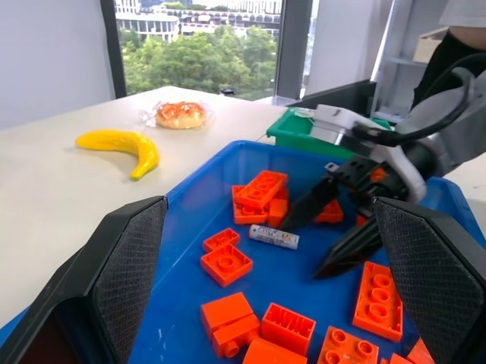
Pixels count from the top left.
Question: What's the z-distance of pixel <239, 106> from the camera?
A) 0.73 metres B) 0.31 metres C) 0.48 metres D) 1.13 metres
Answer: A)

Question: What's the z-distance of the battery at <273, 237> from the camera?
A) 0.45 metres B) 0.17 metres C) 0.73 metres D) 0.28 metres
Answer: D)

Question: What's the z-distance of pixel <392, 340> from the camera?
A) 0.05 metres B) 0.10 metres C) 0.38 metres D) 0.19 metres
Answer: D)

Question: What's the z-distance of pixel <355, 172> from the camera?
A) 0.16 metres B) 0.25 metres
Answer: B)

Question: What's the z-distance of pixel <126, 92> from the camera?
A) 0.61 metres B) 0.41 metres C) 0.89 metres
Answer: C)

